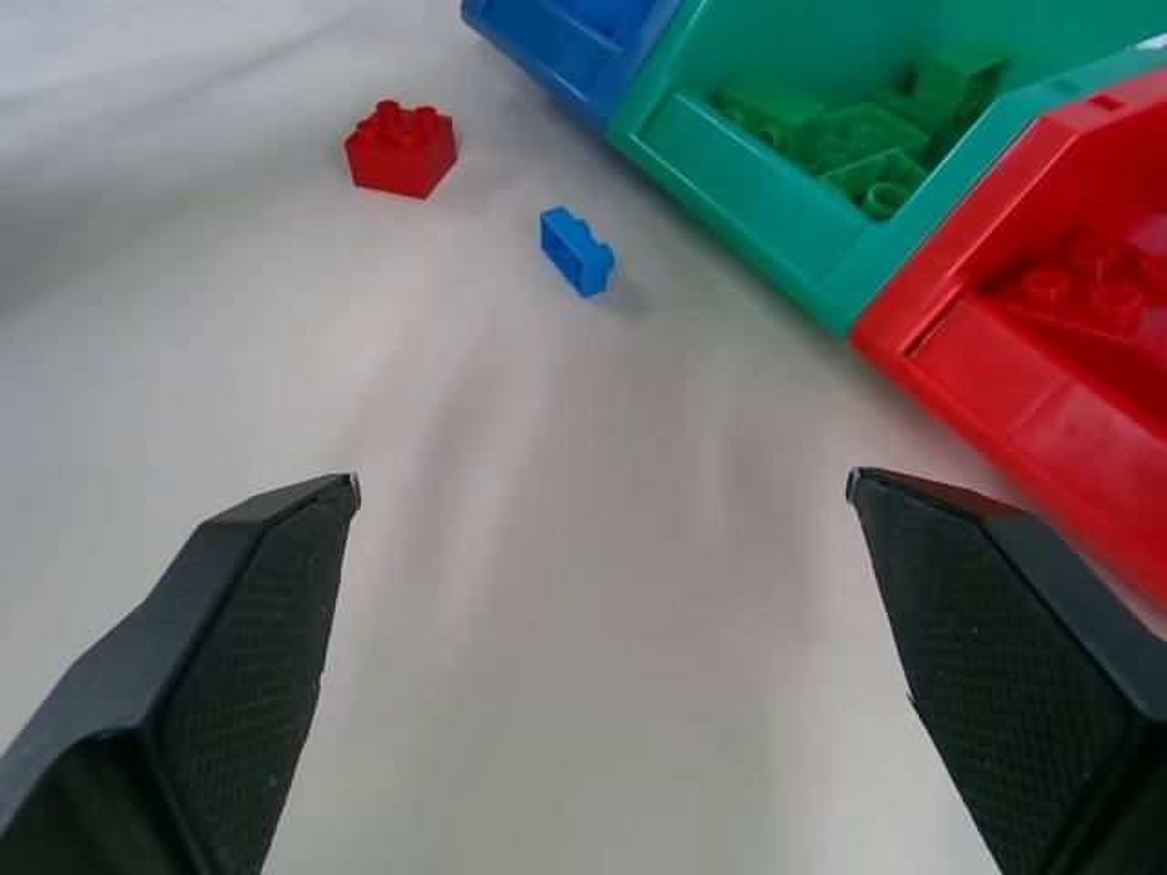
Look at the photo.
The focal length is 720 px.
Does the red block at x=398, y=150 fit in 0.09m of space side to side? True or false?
true
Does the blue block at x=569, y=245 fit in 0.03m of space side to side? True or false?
true
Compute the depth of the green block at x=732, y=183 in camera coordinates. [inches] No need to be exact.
Around 9in.
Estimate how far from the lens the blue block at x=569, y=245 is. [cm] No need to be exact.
Roughly 23cm from the viewpoint.
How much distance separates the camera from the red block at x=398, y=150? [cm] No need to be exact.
I'd say 26cm.
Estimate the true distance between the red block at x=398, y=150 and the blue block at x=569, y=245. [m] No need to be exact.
They're about 0.08m apart.
